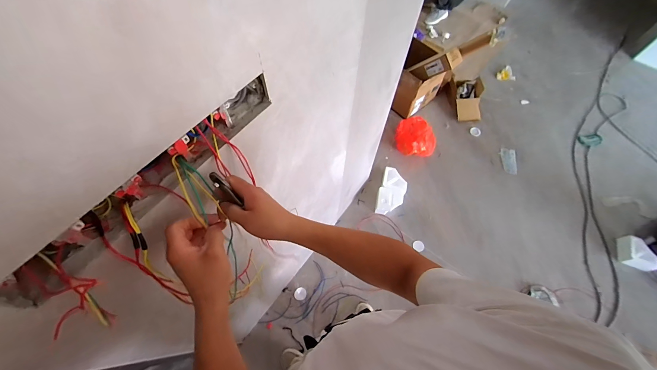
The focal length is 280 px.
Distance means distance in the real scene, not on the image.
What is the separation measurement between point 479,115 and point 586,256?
112.6 centimetres

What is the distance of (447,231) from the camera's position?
1.68 metres

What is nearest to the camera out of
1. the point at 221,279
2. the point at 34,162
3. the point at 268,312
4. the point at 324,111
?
the point at 34,162

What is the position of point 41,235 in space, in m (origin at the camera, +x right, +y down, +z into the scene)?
(-0.308, 0.054, 0.301)

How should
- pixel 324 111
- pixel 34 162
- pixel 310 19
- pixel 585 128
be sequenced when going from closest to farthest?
pixel 34 162, pixel 310 19, pixel 324 111, pixel 585 128

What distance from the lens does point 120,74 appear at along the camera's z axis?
27.3 centimetres

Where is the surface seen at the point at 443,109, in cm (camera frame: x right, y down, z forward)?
(84.2, -55.3, 206.0)

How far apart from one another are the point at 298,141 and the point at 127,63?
1.385ft

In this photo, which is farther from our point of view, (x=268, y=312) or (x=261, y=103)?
(x=268, y=312)

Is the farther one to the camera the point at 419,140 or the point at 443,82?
the point at 443,82

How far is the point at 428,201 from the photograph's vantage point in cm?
178.5

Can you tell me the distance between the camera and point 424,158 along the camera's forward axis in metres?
1.86

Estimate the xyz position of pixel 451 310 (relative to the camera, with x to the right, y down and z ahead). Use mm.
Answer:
(144, 146, 328)

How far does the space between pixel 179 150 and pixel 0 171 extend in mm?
192

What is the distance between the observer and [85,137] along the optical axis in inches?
10.93

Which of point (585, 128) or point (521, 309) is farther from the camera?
point (585, 128)

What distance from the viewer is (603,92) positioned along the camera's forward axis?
1.97 meters

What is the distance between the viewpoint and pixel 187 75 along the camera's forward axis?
32.5 cm

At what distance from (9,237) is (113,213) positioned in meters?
0.13

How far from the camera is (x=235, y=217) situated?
44.0 centimetres

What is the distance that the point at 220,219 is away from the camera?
1.533 feet

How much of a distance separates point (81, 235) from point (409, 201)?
159.2 centimetres

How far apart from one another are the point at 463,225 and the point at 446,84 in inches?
39.81
